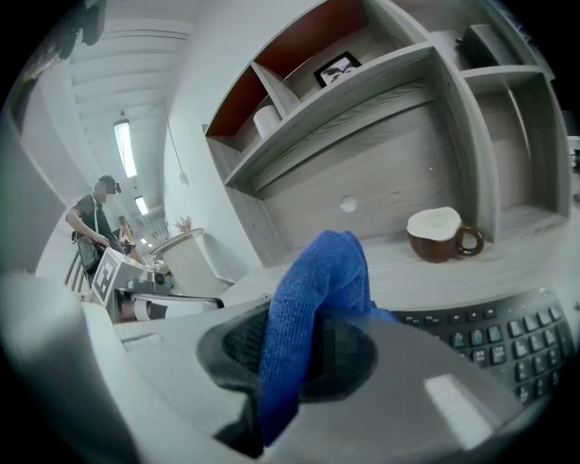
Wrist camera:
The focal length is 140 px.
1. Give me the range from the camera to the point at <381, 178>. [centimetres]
29.5 centimetres.
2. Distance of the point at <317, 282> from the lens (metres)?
0.080 metres.
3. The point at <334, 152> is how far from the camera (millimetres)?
332 millimetres.
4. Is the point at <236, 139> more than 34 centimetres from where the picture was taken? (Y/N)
Y.
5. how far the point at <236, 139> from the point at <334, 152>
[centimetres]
42.1 centimetres.
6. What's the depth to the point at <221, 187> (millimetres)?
830 millimetres.
